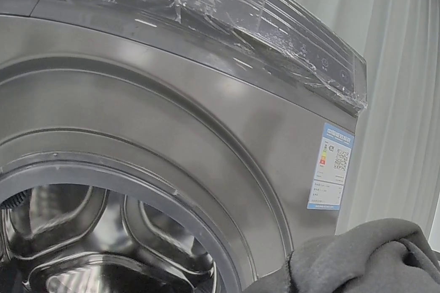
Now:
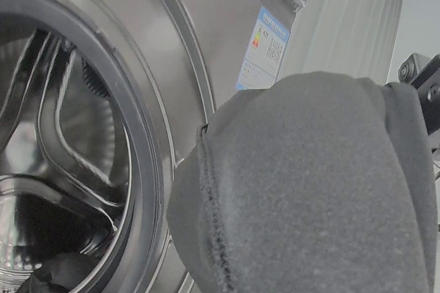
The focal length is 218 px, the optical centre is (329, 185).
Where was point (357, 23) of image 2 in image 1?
[414, 71]
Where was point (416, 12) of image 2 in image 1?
out of view
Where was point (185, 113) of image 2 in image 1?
[263, 240]
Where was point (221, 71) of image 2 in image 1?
[293, 198]
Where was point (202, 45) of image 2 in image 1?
[273, 180]
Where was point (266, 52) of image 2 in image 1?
[333, 164]
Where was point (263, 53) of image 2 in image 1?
[330, 167]
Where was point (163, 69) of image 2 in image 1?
[240, 209]
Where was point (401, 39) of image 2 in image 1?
out of view
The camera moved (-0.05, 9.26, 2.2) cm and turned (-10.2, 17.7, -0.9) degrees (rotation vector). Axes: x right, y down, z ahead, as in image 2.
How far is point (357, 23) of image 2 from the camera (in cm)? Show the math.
In image 1: (414, 71)
Lens distortion: too large to triangulate
Depth by eye ≈ 130.6 cm
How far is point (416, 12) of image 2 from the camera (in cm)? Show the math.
In image 1: out of view, so can't triangulate
Depth by eye ≈ 220.4 cm
